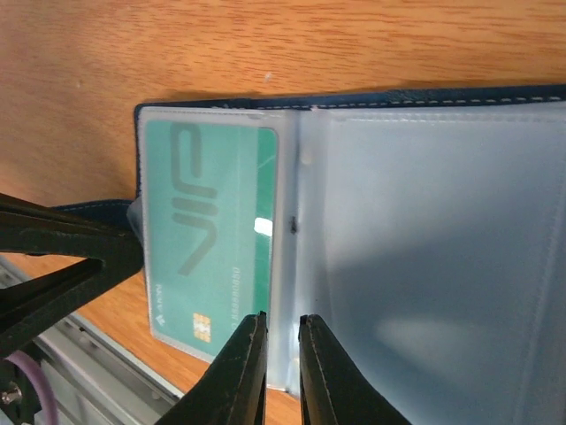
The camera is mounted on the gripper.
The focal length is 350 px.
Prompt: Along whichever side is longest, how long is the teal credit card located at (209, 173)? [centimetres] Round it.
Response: 8 centimetres.

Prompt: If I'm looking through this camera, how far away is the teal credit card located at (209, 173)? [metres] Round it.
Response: Around 0.11 metres.

